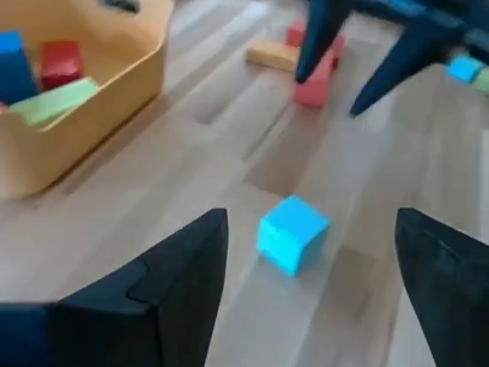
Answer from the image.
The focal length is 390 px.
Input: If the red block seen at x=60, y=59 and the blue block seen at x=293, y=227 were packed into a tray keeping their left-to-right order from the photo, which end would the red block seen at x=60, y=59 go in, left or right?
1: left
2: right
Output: 1
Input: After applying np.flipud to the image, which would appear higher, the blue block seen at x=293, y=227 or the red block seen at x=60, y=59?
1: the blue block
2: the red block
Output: 1
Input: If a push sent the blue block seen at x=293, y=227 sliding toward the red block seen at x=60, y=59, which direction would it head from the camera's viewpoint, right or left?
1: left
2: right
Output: 1
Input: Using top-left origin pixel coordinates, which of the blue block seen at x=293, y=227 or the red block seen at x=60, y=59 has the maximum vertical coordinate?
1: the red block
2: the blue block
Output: 2
